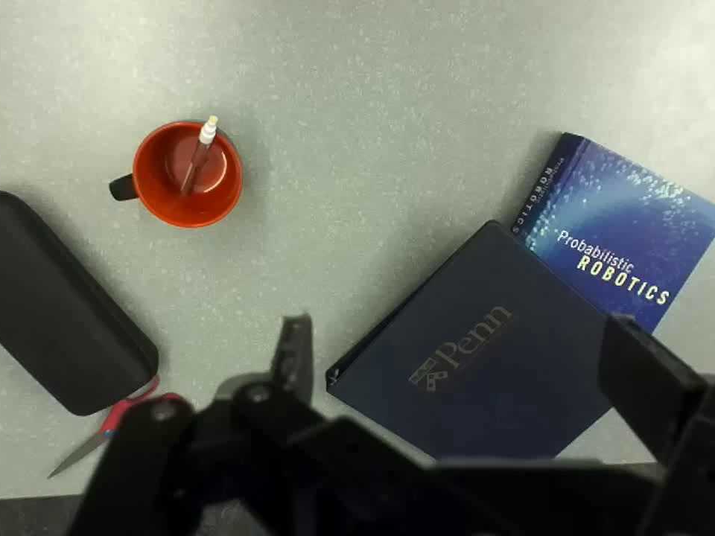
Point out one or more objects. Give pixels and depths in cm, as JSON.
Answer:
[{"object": "mug cup", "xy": [161, 195], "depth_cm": 49.9}, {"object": "marker", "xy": [197, 159], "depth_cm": 46.8}, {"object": "counter", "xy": [346, 134], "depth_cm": 54.6}]

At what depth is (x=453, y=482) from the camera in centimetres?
8.3

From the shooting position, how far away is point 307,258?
586 mm

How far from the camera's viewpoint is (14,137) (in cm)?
49.8

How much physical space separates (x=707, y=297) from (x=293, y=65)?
1.886ft

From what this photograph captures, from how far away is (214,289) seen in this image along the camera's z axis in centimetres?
58.2

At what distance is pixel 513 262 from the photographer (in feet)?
1.78

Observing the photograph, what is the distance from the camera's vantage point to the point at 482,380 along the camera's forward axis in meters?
0.59

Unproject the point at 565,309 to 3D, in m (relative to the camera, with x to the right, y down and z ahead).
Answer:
(0.210, 0.042, 0.555)

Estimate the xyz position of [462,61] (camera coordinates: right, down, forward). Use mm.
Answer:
(104, -204, 541)

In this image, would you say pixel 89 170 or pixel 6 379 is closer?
pixel 89 170

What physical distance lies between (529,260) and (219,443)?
0.48m

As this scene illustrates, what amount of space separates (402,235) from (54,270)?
13.46 inches

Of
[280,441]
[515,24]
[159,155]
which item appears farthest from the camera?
[515,24]

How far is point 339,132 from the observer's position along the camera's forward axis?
54.5 centimetres

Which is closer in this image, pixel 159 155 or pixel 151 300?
pixel 159 155

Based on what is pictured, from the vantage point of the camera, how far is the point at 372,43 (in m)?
0.52

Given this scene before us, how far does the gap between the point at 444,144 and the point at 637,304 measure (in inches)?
11.02
